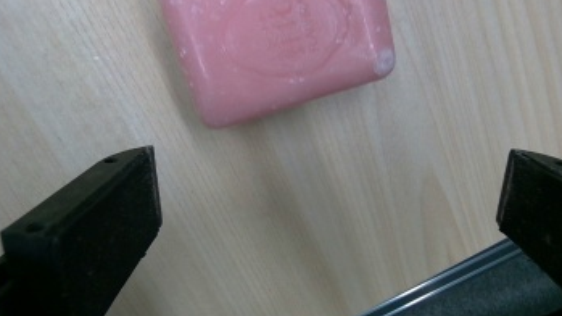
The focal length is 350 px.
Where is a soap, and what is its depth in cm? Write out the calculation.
Pixel: (277, 31)
Opposite edges: (178, 56), (385, 5)
Size in the image = sqrt((385 - 178)**2 + (56 - 5)**2) = 213 px
True size ~ 7.3 cm
Depth = focal length * true size / size in the image = 350 * 7.3 / 213 = 12.0 cm
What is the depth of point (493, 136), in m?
0.176
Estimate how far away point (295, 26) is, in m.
0.118
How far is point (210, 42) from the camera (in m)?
0.115
